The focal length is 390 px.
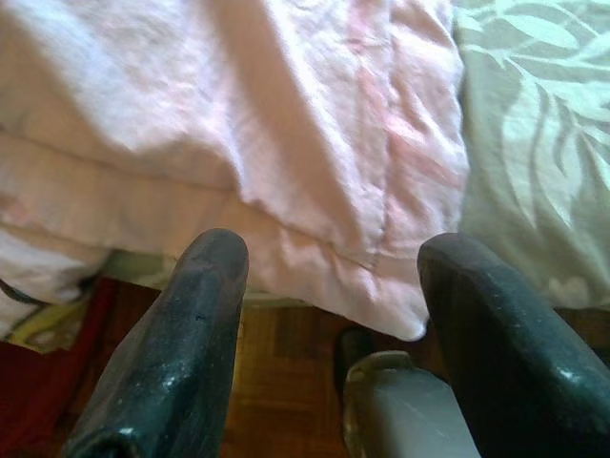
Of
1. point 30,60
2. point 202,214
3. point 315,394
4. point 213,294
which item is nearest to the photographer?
point 213,294

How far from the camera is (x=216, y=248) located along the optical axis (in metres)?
0.087

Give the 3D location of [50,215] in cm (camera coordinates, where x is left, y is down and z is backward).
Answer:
(13.6, -0.8, -20.5)

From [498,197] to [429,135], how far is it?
5.8 centimetres

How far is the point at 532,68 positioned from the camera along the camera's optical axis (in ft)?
0.727

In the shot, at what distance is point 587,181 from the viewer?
0.221 meters

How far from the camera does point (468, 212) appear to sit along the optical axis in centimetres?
22.5

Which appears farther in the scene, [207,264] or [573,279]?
[573,279]

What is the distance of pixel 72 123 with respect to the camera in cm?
17.9

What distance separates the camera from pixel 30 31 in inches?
6.33

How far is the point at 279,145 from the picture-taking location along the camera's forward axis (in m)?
0.202

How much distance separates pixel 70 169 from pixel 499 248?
0.247 m

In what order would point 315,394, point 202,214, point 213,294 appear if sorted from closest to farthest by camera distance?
point 213,294, point 202,214, point 315,394

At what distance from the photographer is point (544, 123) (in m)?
0.220

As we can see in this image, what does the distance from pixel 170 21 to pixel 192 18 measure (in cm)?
1.1

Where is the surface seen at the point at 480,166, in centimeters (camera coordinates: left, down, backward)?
(-10.4, -3.7, -22.1)

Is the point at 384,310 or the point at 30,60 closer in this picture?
the point at 30,60

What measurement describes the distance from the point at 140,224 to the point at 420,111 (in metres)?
0.168

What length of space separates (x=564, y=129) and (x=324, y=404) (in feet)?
1.847

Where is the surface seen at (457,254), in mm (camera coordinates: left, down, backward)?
(-34, 5, -83)

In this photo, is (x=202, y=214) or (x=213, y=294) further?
(x=202, y=214)

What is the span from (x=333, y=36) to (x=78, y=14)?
119 mm

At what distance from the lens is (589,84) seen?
220 mm
